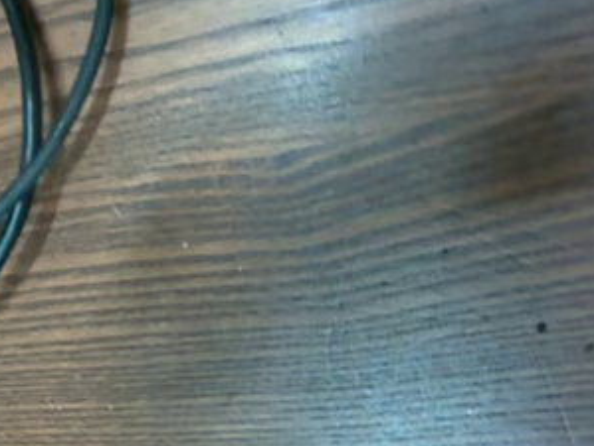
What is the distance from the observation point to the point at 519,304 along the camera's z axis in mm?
150

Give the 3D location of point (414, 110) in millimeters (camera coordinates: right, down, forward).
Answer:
(24, -24, 143)

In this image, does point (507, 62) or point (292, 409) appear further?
point (292, 409)

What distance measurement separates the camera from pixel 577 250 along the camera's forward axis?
145mm

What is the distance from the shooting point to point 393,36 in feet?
0.458

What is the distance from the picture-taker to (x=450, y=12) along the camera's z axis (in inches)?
5.39

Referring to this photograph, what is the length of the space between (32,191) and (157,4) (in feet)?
0.186

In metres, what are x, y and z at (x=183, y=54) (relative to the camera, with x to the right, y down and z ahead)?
(-0.027, -0.039, 0.148)

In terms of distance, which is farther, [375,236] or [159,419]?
[159,419]

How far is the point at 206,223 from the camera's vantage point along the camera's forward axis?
158 millimetres

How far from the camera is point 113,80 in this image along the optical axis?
0.152 metres

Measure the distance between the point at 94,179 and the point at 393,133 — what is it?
0.243 ft

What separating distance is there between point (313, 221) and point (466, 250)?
34 mm

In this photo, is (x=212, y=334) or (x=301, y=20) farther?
(x=212, y=334)

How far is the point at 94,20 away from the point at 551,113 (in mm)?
102

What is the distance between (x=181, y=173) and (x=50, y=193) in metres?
0.038

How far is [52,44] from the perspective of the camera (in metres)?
0.152

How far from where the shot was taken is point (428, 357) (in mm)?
157

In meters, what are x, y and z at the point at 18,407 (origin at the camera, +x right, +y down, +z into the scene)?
(-0.085, 0.057, 0.185)

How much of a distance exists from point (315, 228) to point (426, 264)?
0.026m

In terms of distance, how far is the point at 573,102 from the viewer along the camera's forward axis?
0.138 metres
